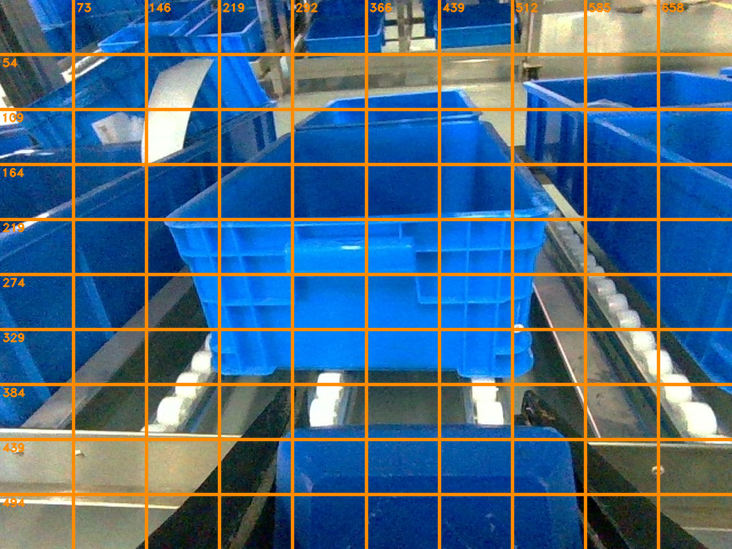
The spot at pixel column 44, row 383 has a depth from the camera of 42.5 cm.
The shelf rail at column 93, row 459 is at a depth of 39.3 cm.
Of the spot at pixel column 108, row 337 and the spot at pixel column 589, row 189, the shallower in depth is the spot at pixel column 108, row 337.
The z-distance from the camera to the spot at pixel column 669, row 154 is 47.3 cm.
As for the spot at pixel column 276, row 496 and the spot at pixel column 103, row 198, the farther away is the spot at pixel column 103, row 198.
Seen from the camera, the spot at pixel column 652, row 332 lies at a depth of 51.6 cm.
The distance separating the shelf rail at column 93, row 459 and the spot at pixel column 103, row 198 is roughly 27.5 cm.
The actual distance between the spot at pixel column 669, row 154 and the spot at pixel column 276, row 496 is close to 54.6 cm.
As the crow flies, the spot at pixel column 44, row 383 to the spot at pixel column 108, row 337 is 9.7 cm.
